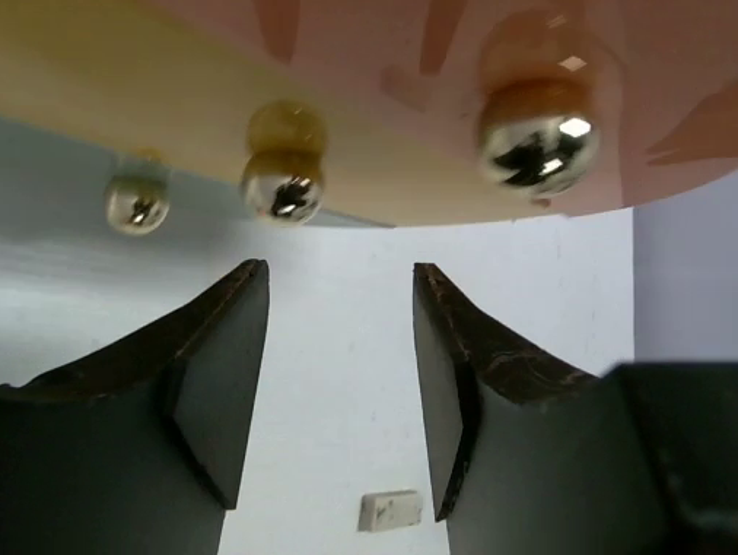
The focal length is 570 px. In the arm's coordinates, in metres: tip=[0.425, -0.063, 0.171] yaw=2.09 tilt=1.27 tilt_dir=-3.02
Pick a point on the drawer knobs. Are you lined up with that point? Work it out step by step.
Drawer knobs: pixel (286, 183)
Spot straight below the gripper: (75, 291)
Error right in the picture ≈ -0.012 m (as if seen from straight overhead; perspective puts the point's pixel right of the landing spot)
Error up in the picture ≈ 0.023 m
Picture right, in the arm's axes = (cos(yaw), sin(yaw)) = (cos(2.09), sin(2.09)) = (-0.496, 0.868)
Picture up, in the arm's axes = (-sin(yaw), cos(yaw)) = (-0.868, -0.496)
Move = error right × picture right + error up × picture up = -0.012 × (-0.496, 0.868) + 0.023 × (-0.868, -0.496) = (-0.014, -0.022) m
Goal = tip + move = (0.425, -0.063) + (-0.014, -0.022) = (0.411, -0.085) m
Length of the move = √((-0.014)² + (-0.022)²) = 0.026 m
Lined up (within 0.02 m)? 0.026 ≥ 0.02, so no
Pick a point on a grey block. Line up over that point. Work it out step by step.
Grey block: pixel (390, 510)
Spot straight below the gripper: (75, 291)
Error right in the picture ≈ 0.225 m
Error up in the picture ≈ -0.139 m
Picture right, in the arm's axes = (cos(yaw), sin(yaw)) = (cos(2.09), sin(2.09)) = (-0.496, 0.868)
Picture up, in the arm's axes = (-sin(yaw), cos(yaw)) = (-0.868, -0.496)
Move = error right × picture right + error up × picture up = 0.225 × (-0.496, 0.868) + (-0.139) × (-0.868, -0.496) = (0.009, 0.264) m
Goal = tip + move = (0.425, -0.063) + (0.009, 0.264) = (0.434, 0.201) m
Length of the move = √(0.009² + 0.264²) = 0.264 m
Lined up before moving (within 0.02 m)? 0.264 ≥ 0.02, so no
